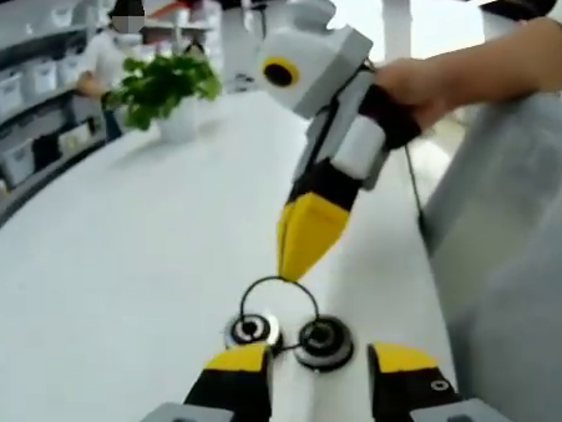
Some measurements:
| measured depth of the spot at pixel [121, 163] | 68.7 cm |
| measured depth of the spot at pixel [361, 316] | 19.1 cm |
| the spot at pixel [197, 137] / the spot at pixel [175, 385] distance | 71.8 cm |
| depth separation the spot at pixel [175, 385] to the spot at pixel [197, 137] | 60.2 cm |
